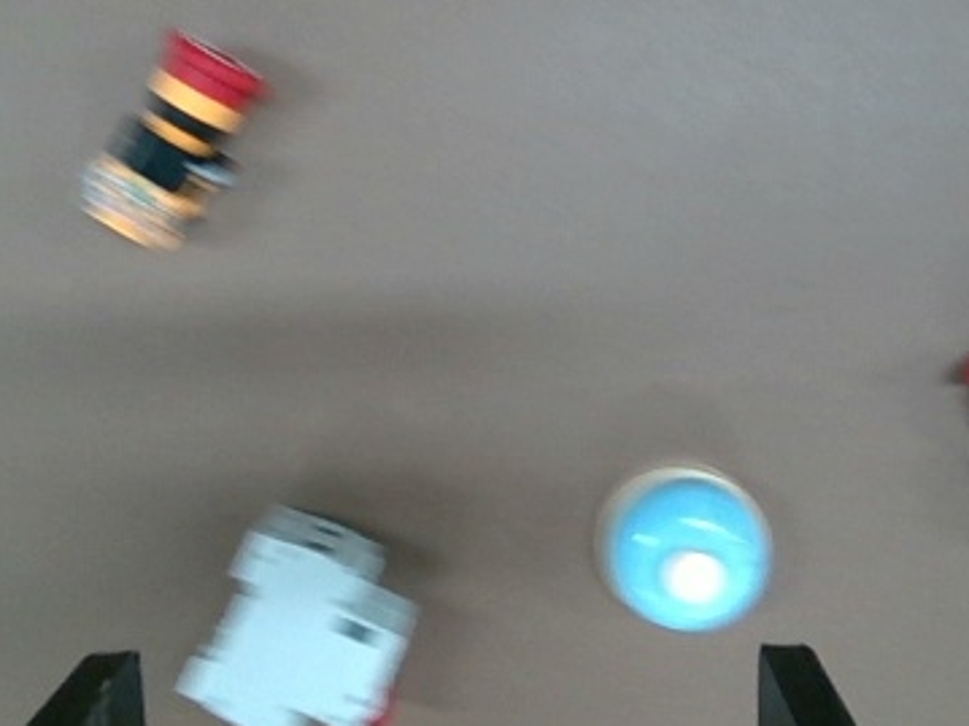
- Would you mind estimating how wide the bell at (x=686, y=543) is? (in centimetres)
- 6.6 cm
